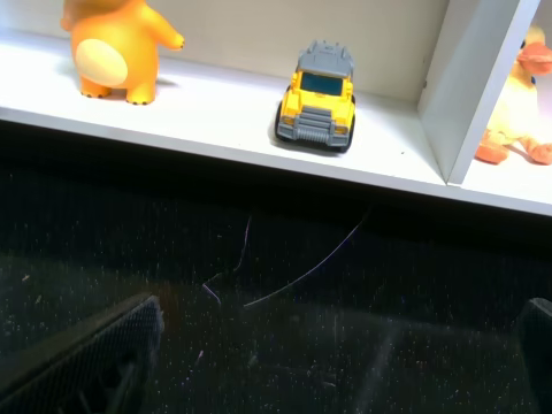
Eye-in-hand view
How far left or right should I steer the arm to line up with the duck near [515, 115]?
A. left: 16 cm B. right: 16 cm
B. right: 16 cm
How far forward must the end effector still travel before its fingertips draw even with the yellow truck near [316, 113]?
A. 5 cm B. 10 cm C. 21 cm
C. 21 cm
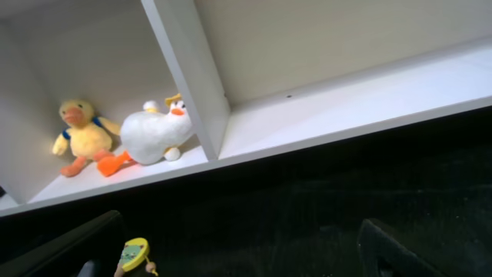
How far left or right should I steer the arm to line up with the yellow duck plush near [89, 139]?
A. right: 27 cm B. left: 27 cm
B. left: 27 cm
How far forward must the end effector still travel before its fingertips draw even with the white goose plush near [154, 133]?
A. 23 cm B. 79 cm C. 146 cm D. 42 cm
A. 23 cm
